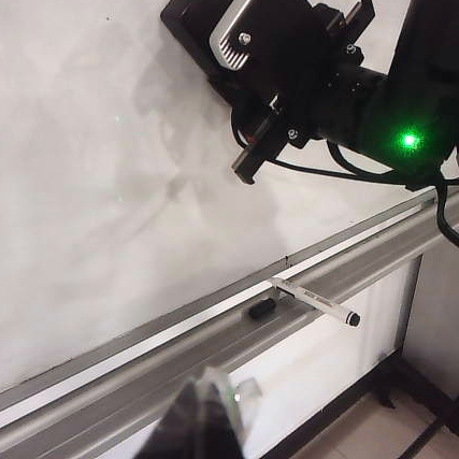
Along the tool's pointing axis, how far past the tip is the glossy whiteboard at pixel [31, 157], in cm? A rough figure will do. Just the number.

26

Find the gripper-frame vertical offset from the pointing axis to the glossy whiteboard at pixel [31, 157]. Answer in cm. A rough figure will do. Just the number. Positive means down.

6

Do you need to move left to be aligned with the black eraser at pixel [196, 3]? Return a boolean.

true

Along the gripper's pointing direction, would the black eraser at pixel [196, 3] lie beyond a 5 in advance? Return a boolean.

true

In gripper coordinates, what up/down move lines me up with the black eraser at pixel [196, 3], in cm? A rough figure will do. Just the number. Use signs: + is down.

-3

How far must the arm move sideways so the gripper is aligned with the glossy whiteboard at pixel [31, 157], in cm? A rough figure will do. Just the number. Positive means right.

-15

